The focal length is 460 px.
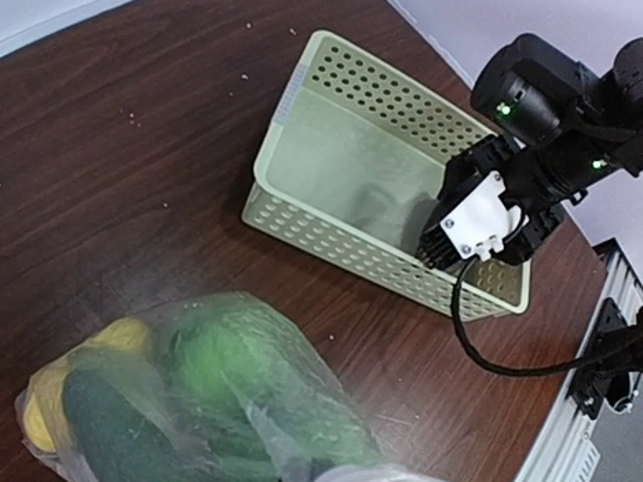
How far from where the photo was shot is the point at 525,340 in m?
0.526

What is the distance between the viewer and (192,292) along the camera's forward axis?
378 millimetres

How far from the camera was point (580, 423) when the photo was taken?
0.520 m

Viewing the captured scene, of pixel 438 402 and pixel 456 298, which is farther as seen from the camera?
pixel 438 402

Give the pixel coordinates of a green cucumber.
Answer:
(130, 446)

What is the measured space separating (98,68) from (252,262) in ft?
0.838

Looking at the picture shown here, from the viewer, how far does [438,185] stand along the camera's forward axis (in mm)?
545

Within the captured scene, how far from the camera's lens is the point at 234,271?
1.317 feet

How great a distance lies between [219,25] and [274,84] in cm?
10.4

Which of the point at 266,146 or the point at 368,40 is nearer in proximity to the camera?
the point at 266,146

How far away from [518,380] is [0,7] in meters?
0.700

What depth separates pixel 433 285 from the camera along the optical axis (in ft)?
1.389

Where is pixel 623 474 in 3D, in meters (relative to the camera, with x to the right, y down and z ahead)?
(0.449, 0.344, 0.529)

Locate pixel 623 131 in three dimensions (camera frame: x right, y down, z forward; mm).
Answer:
(199, -71, 256)

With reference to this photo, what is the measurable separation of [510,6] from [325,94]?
0.347m

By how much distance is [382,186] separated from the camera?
0.505 m

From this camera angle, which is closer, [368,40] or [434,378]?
[434,378]

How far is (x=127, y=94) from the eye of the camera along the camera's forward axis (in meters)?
0.416
